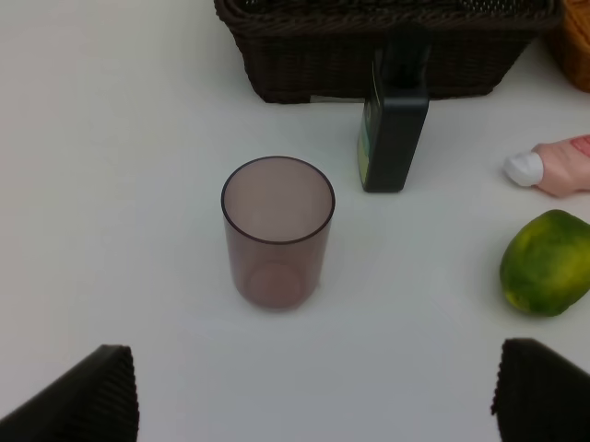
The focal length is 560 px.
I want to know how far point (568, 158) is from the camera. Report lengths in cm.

49.6 cm.

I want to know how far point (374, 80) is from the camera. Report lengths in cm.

43.5 cm.

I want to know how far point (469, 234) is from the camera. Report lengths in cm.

48.2 cm.

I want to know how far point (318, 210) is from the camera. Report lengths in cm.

37.9 cm.

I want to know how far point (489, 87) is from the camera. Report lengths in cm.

58.7 cm.

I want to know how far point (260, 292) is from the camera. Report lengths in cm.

40.5 cm.

